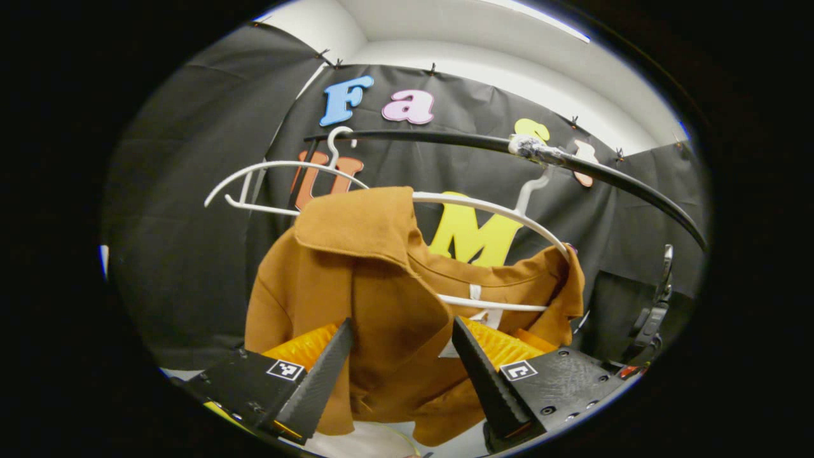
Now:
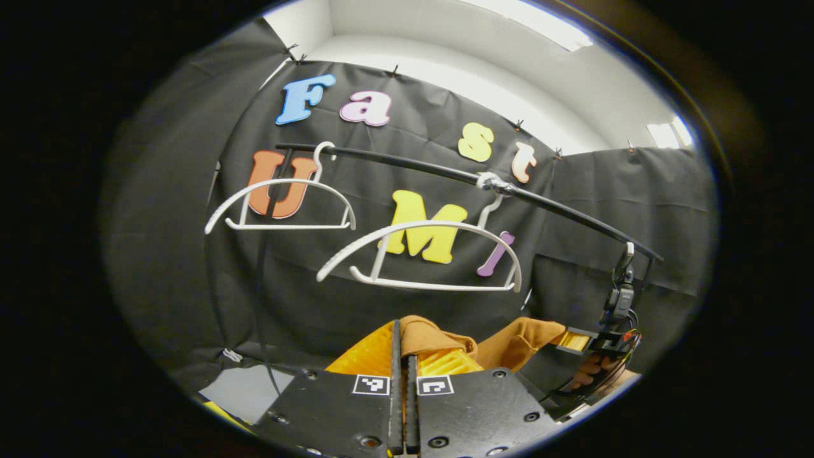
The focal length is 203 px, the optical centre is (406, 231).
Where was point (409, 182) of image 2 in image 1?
[458, 183]
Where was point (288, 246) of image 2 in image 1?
hidden
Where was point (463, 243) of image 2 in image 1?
[518, 254]
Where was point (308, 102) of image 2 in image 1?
[349, 103]
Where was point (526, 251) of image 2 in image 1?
[590, 267]
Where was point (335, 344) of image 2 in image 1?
hidden
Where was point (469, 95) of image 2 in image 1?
[516, 92]
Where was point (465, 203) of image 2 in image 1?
hidden
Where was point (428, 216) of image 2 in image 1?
[480, 222]
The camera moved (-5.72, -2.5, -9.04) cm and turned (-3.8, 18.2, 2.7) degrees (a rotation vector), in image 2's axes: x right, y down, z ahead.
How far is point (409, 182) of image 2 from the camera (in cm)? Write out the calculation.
Match in image 1: (458, 183)
Lens distortion: too large to triangulate
Depth ≈ 79.2 cm
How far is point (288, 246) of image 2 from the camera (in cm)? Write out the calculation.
Match in image 1: hidden, so can't triangulate
Depth ≈ 68.3 cm
